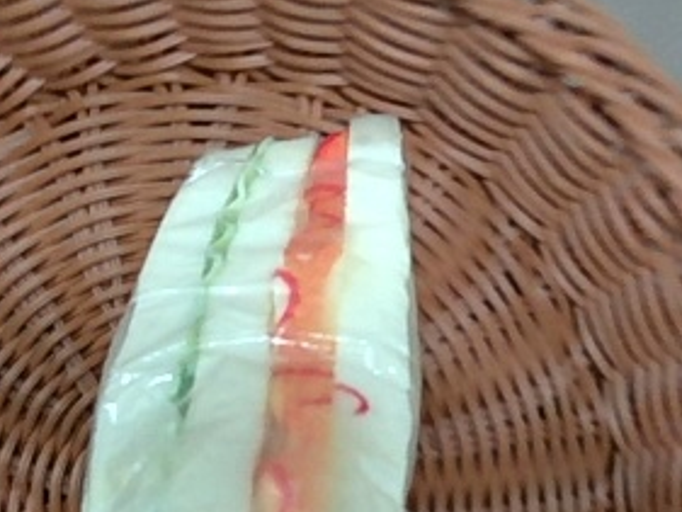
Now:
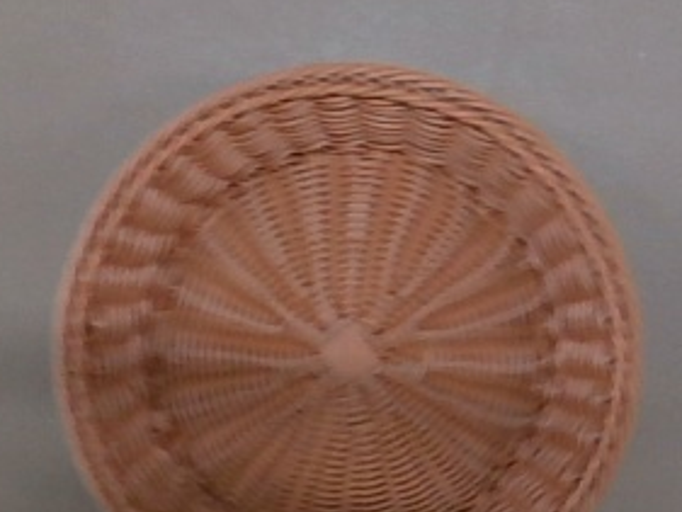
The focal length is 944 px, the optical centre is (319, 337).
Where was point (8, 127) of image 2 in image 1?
out of view
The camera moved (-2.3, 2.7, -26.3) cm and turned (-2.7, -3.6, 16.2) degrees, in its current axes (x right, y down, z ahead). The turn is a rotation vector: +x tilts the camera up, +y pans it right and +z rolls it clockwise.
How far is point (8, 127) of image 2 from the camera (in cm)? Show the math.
In image 1: out of view, so can't triangulate
Depth ~ 51.7 cm
